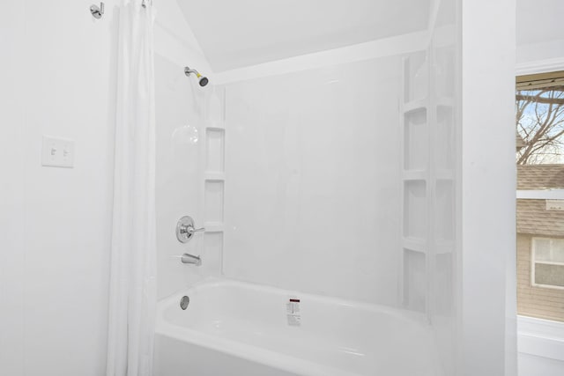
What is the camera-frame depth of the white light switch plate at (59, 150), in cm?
101.4
